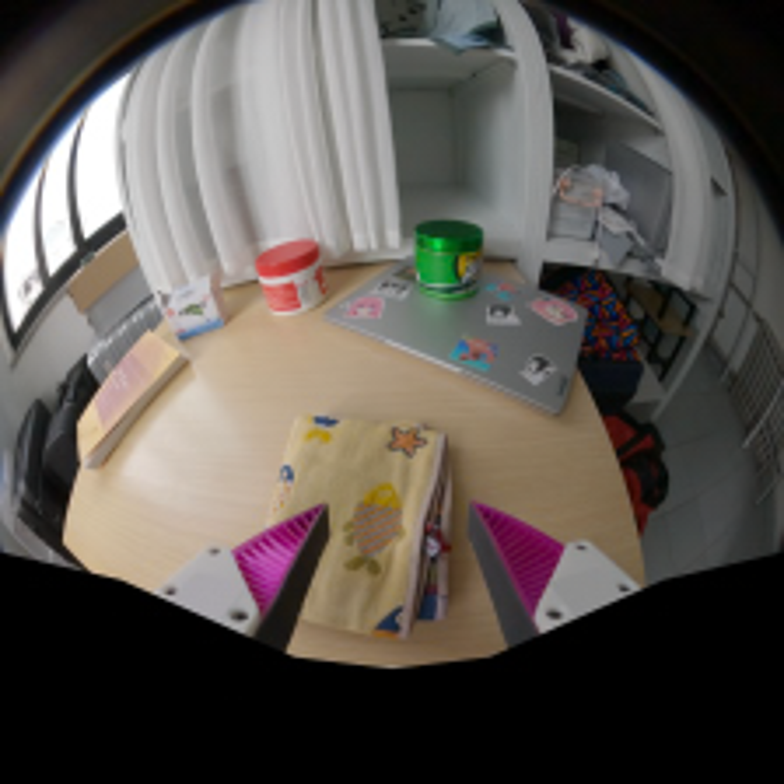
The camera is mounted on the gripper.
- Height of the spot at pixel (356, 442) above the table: 0.025 m
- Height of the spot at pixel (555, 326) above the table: 0.018 m
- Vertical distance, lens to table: 0.233 m
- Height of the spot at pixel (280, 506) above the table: 0.018 m
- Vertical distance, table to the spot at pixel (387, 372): 0.000 m
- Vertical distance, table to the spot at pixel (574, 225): 0.083 m
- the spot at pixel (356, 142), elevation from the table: 0.230 m
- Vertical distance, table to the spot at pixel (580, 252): 0.035 m
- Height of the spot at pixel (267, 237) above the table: 0.091 m
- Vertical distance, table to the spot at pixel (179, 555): 0.000 m
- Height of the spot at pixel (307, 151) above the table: 0.229 m
